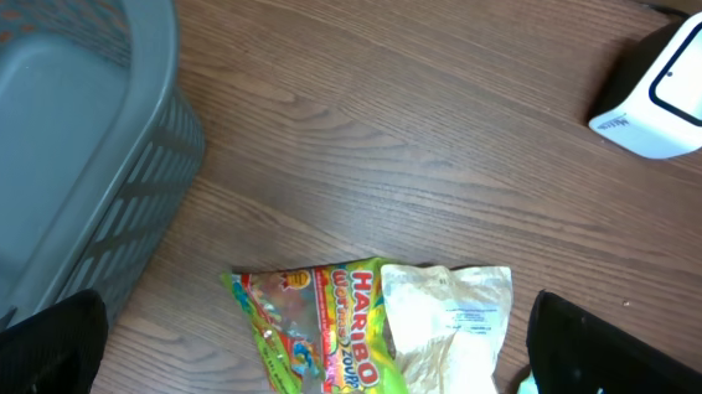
Tell me how far the end effector's fingertips are from the candy bag at [315, 311]. Answer in centimetres. Roughly is fine.
Answer:
31
Tell me how far the end effector's fingertips are from the pale pouch. Answer in centimetres. Roughly is fine.
Answer:
33
Tell me how far the end effector's fingertips are from the basket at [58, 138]. Answer in centimetres. Roughly is fine.
Answer:
43
